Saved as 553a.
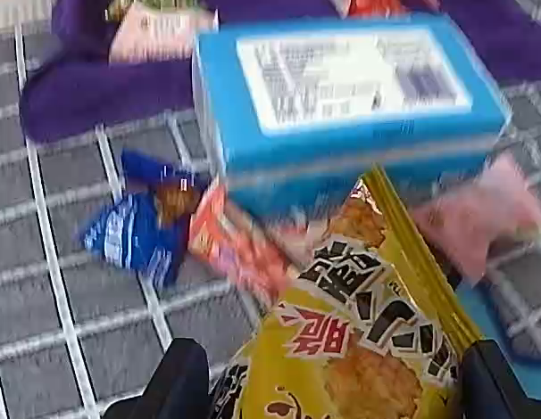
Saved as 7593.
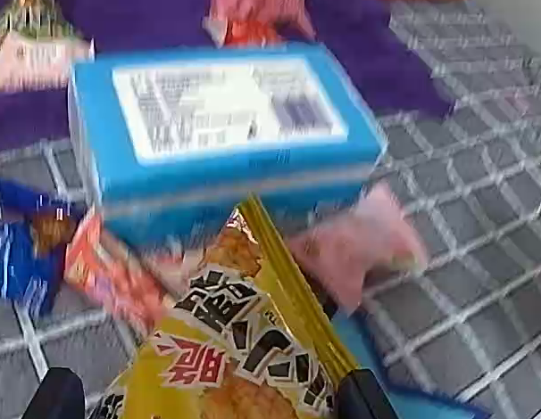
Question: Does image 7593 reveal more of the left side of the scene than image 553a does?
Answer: no

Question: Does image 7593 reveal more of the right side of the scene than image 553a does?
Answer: yes

